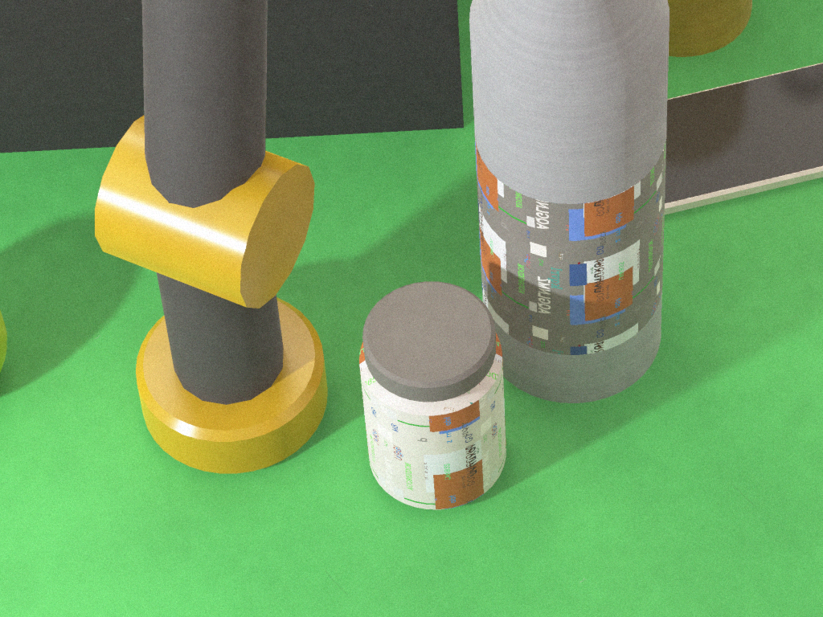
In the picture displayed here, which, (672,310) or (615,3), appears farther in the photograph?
(672,310)

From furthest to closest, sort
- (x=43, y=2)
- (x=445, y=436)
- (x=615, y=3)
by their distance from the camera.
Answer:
(x=43, y=2) → (x=445, y=436) → (x=615, y=3)

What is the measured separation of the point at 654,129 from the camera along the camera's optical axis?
4.623 ft

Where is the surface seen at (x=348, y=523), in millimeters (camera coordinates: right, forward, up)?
(-30, 1506, -103)

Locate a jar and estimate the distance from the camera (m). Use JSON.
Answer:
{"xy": [433, 395], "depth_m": 1.431}

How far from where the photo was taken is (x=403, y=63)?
1.61m

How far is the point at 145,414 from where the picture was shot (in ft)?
5.01

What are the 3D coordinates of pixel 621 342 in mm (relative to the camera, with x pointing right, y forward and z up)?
(101, 1512, -16)

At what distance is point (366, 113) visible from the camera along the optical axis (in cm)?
164.1

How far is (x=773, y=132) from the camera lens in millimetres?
1629

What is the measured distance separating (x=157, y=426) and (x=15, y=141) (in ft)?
0.70

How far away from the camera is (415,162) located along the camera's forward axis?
1.64 m

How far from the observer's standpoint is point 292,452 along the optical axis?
1.53 metres

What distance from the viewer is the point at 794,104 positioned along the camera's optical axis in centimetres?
164.1

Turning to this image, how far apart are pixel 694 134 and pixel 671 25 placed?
2.54 inches

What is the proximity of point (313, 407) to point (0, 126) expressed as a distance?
250mm

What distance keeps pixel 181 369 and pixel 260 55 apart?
0.20m

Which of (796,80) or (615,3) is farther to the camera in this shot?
(796,80)
